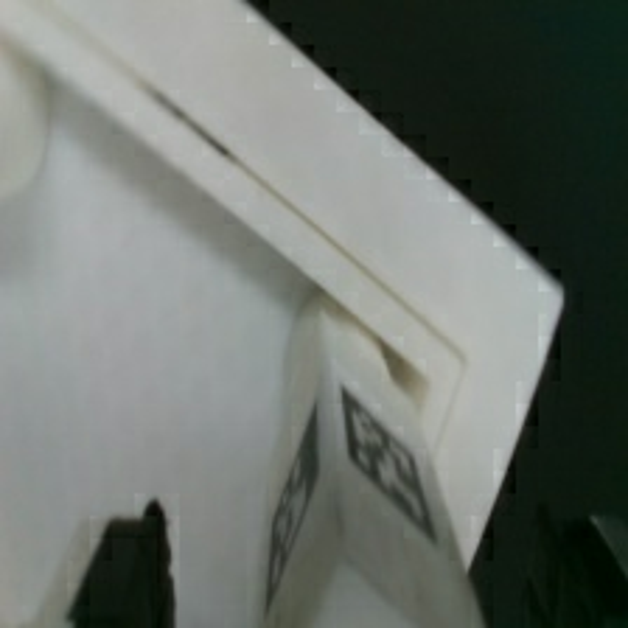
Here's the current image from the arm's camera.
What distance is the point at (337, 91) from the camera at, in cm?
11.0 cm
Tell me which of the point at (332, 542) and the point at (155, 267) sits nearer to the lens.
The point at (332, 542)
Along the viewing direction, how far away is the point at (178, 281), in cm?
14.0 cm
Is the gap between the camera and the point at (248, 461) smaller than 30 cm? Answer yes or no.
Yes
